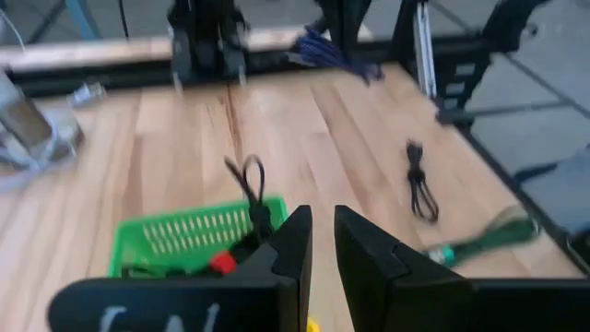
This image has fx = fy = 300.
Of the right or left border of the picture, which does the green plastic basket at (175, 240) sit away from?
right
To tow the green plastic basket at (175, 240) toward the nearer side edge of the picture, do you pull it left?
yes
